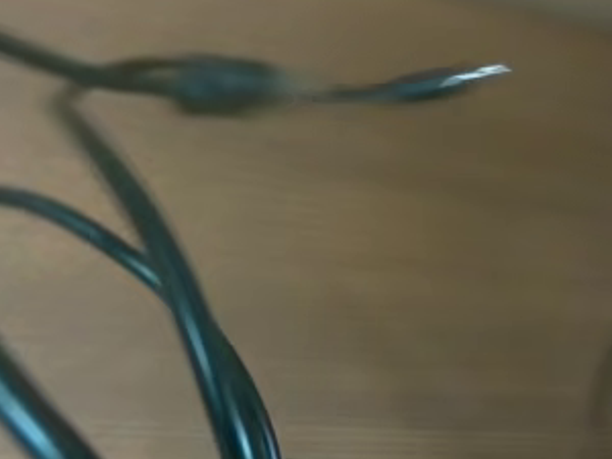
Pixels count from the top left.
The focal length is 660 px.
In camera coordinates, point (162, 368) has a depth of twenty-six centimetres.
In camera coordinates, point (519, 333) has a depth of thirty-four centimetres.
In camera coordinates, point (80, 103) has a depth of twenty-nine centimetres.
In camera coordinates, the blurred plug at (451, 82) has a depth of thirty-eight centimetres.
